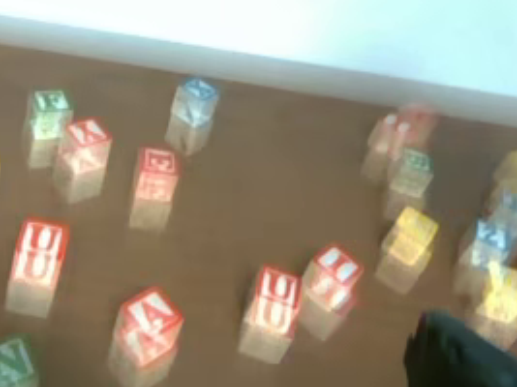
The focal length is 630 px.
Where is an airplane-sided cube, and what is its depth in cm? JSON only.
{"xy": [268, 333], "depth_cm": 42.8}
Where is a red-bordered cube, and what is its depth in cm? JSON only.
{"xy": [152, 318], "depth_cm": 38.0}
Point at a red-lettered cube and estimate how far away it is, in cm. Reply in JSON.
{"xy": [43, 237], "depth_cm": 40.7}
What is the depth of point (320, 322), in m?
0.446
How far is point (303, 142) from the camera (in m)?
0.604
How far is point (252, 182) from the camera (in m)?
0.542
